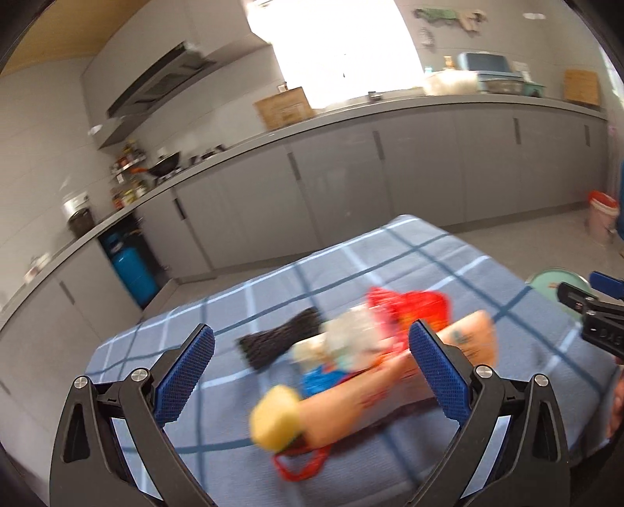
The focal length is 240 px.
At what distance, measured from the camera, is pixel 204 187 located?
129.1 cm

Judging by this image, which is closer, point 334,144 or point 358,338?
point 358,338

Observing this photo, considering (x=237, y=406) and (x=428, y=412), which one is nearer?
(x=428, y=412)

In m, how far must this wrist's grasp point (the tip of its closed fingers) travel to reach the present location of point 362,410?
0.078

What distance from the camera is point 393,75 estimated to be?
47.88 inches

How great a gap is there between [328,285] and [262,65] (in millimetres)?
1714

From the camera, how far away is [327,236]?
134.5 centimetres

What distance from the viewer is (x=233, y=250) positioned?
4.915ft

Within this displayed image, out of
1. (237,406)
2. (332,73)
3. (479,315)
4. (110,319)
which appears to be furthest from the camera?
(332,73)

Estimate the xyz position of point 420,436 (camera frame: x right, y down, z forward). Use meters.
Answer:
(0.104, 0.168, 0.160)

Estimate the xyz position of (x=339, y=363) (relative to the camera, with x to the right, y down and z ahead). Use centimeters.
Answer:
(2.4, 8.4, 17.5)

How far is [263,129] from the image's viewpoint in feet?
5.151

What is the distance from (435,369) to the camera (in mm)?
80

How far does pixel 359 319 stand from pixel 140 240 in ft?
6.547

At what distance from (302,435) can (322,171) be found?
1137 mm

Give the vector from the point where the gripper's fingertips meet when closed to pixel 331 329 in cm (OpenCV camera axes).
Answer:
(1.8, 2.3, 5.3)

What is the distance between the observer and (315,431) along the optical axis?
12.9cm

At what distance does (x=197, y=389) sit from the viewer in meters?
0.284

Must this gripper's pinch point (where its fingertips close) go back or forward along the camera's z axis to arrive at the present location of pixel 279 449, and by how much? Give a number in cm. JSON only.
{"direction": "forward", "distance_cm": 3.1}

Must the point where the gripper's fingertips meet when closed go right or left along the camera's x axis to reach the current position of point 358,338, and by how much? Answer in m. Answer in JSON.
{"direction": "right", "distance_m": 0.035}

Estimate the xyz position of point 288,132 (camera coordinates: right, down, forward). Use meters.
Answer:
(-0.101, -0.603, 1.058)

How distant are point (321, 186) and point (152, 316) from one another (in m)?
1.505

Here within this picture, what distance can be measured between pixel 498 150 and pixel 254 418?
1442mm

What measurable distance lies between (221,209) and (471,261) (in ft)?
4.336

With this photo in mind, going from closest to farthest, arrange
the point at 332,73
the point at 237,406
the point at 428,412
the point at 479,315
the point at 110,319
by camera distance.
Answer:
the point at 479,315 → the point at 428,412 → the point at 237,406 → the point at 110,319 → the point at 332,73

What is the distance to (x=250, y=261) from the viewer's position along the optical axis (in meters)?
1.522

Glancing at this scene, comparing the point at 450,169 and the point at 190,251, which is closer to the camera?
the point at 450,169
